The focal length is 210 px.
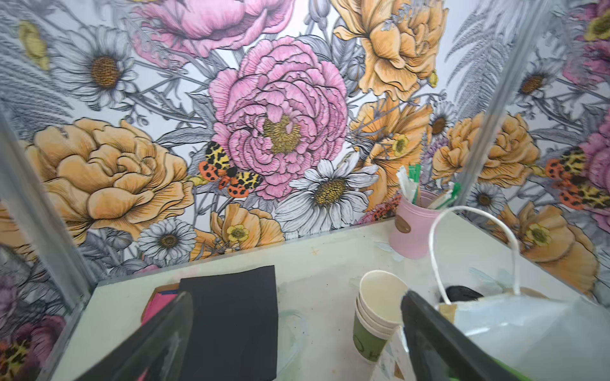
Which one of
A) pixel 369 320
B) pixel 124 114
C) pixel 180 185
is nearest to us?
pixel 369 320

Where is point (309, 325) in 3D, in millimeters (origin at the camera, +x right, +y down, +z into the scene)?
(9, 258, 450)

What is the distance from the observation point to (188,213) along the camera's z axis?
525 mm

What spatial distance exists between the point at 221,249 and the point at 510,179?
93.7 centimetres

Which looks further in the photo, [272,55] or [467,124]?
[467,124]

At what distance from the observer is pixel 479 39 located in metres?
0.60

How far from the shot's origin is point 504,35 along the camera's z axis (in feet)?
2.05

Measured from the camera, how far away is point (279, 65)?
1.483ft

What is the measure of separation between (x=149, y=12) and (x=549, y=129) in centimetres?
100.2

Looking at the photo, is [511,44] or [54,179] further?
[511,44]

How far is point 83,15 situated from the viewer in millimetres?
317

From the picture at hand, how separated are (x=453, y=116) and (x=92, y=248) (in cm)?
104.2

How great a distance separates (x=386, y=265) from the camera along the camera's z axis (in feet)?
1.95

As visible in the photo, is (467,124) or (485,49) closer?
(485,49)

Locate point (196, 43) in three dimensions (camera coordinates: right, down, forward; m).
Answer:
(-0.203, -0.255, 0.385)

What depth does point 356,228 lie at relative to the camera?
74.3cm

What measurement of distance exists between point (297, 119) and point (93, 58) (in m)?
0.38

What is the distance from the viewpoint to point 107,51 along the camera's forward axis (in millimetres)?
346

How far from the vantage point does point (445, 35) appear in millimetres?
559

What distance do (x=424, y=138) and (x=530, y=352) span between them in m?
0.55

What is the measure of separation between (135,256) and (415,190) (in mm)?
727

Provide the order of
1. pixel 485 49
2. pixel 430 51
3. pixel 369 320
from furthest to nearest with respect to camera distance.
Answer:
pixel 485 49
pixel 430 51
pixel 369 320

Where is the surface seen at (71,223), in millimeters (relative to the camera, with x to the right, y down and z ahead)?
(-496, 66, 441)
